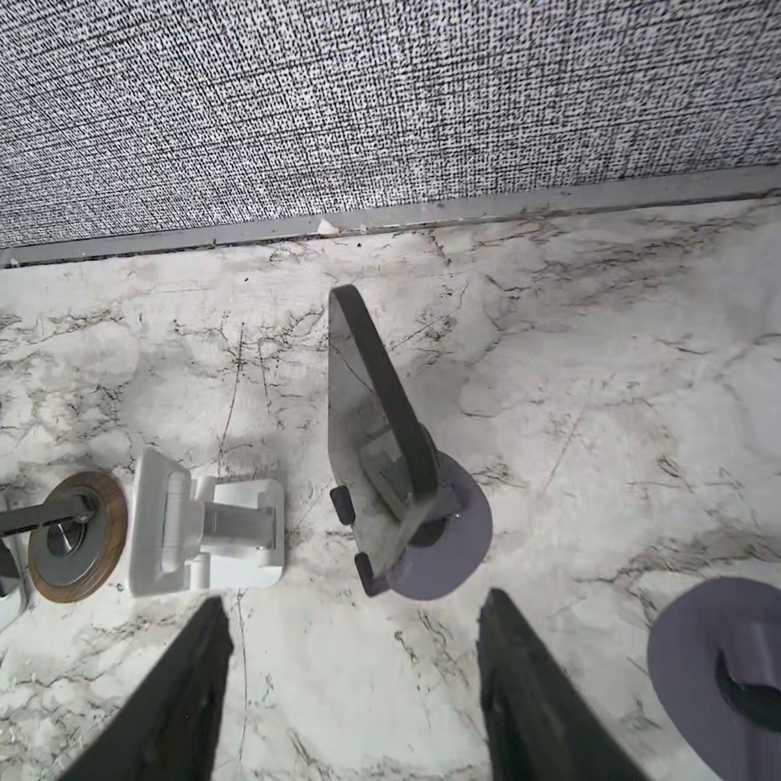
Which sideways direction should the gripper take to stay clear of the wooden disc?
right
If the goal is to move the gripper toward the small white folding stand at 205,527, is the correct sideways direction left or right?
left
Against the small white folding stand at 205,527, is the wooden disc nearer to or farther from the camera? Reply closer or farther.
farther
